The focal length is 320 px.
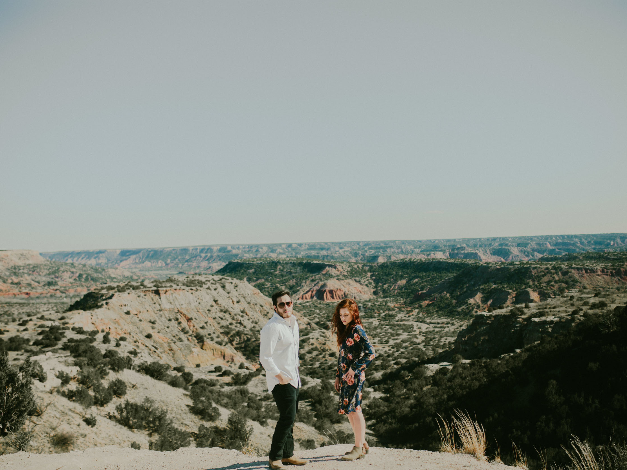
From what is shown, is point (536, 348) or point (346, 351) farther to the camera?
point (536, 348)

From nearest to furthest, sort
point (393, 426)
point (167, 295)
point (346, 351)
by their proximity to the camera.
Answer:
point (346, 351) → point (393, 426) → point (167, 295)

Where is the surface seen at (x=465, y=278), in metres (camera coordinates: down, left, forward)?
(9.51, -32.43, 69.29)

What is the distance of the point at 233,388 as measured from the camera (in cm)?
1984

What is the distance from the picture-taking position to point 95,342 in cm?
1942

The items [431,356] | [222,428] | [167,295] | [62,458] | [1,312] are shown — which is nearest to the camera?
[62,458]

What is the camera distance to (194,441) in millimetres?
11677

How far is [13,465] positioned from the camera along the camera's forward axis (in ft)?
19.3

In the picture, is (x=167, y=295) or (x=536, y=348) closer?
(x=536, y=348)

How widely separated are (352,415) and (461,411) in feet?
34.5

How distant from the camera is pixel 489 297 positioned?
5608 cm

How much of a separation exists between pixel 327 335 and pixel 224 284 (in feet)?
52.8

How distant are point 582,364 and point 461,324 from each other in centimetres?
4021

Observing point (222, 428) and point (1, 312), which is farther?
point (1, 312)

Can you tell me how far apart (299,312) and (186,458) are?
60.9 metres

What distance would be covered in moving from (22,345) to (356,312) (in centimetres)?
1925

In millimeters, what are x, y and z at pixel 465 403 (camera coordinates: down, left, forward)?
(7268, -6493, 13857)

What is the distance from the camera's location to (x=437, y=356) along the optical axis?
27.1 metres

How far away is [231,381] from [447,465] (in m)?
19.1

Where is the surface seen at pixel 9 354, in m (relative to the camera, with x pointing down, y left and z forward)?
(5.69, 14.32, 15.06)

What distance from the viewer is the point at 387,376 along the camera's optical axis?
25.0 m

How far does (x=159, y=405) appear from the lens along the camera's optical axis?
43.8ft

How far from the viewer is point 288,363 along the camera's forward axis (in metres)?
4.80
